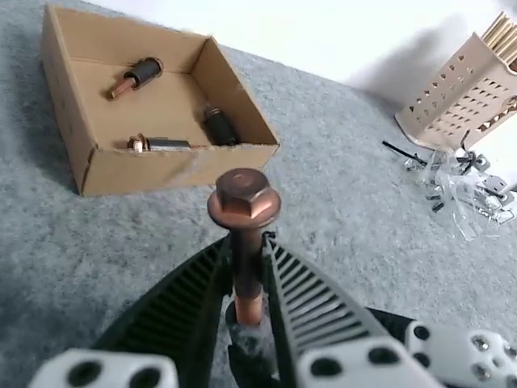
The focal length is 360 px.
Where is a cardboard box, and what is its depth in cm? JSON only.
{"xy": [166, 171], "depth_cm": 26.0}
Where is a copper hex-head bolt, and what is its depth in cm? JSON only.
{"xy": [243, 212], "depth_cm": 9.9}
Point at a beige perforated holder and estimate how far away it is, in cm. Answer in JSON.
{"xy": [464, 97], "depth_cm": 52.5}
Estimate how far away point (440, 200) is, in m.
0.494
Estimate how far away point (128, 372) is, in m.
0.070
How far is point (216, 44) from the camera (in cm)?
35.6
